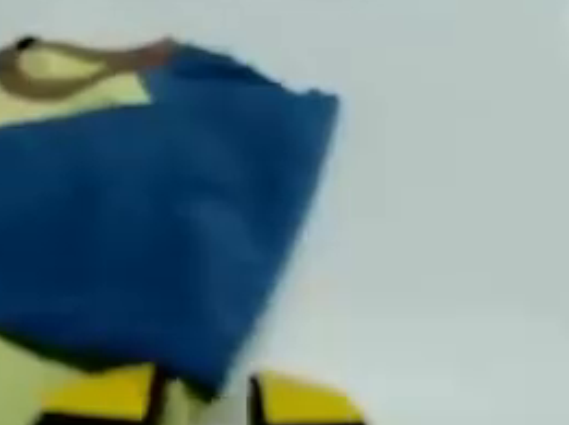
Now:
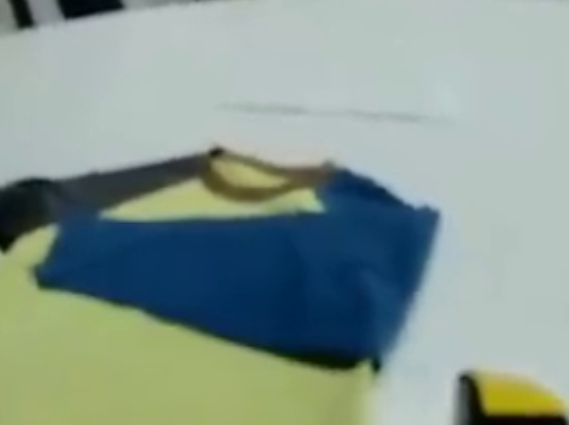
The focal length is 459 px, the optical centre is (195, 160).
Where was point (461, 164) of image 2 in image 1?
[394, 36]
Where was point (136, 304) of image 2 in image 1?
out of view
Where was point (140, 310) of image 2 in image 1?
out of view
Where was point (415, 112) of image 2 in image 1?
out of view
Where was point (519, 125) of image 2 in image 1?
out of view
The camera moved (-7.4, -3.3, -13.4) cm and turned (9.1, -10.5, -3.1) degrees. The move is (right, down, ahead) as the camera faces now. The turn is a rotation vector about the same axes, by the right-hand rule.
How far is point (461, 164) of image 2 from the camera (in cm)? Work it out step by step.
In image 1: (394, 36)
Lens distortion: too large to triangulate
Depth by eye ≈ 37.1 cm
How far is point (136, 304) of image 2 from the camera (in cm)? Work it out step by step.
In image 1: out of view, so can't triangulate
Depth by eye ≈ 32.1 cm
